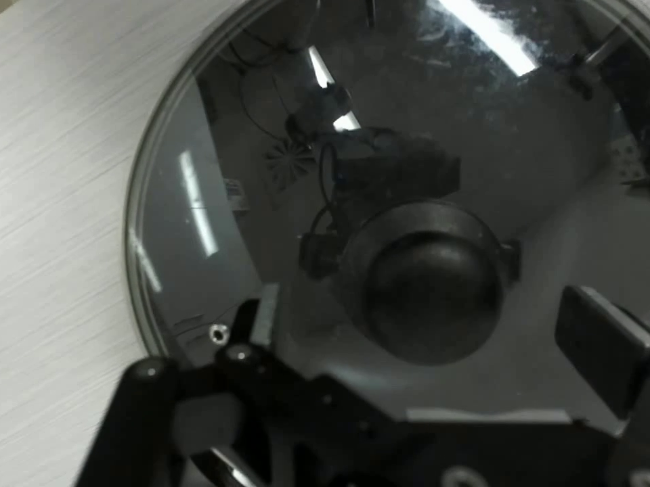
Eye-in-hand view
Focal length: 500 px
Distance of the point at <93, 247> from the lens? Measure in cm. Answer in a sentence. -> Seen from the camera, the point at <93, 247> lies at a depth of 33.9 cm.
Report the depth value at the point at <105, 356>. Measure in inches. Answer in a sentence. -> In this image, the depth of the point at <105, 356> is roughly 14.0 in.
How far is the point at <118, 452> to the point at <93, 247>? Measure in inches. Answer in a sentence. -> The straight-line distance between the point at <118, 452> and the point at <93, 247> is 11.1 in.
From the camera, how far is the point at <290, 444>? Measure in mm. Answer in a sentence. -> The depth of the point at <290, 444> is 94 mm.
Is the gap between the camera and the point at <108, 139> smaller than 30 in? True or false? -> True
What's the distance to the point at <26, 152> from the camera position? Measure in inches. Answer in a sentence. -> Looking through the camera, the point at <26, 152> is about 12.9 in away.
